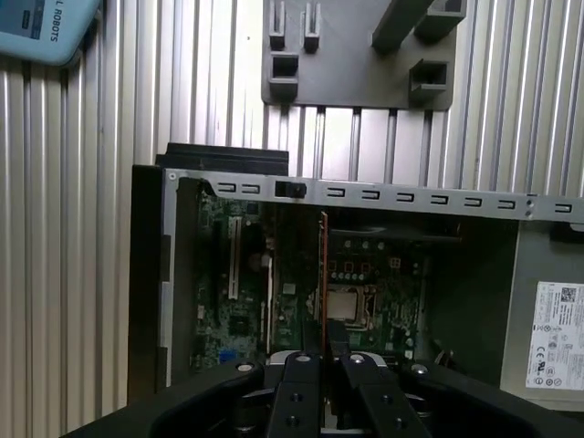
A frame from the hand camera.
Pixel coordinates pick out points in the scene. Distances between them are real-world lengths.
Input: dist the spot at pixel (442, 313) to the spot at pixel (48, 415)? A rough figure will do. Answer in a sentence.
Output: As the crow flies, the spot at pixel (442, 313) to the spot at pixel (48, 415) is 46 centimeters.
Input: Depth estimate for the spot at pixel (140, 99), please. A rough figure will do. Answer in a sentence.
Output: The distance between the lens and the spot at pixel (140, 99) is 38 centimeters.
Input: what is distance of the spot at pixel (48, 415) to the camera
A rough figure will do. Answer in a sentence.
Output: The z-distance from the camera to the spot at pixel (48, 415) is 41 centimeters.
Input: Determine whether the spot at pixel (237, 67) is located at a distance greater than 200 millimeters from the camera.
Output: yes
